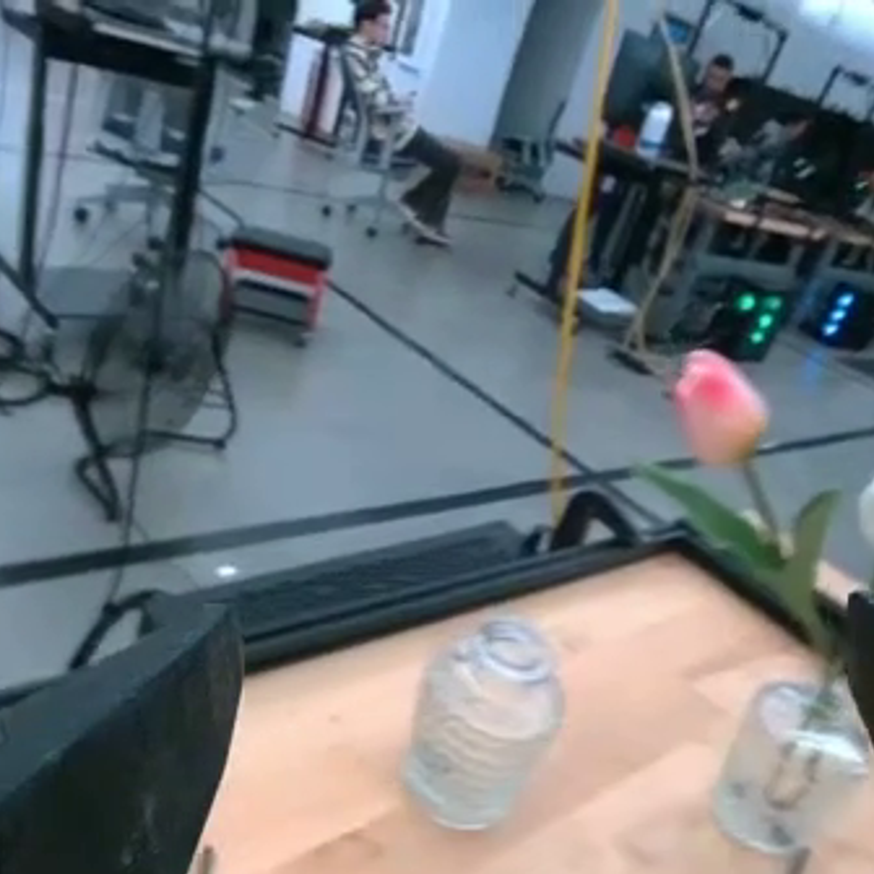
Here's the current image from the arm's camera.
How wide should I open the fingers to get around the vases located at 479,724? 7 cm.
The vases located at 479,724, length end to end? 11 cm.
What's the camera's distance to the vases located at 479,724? 40 cm.
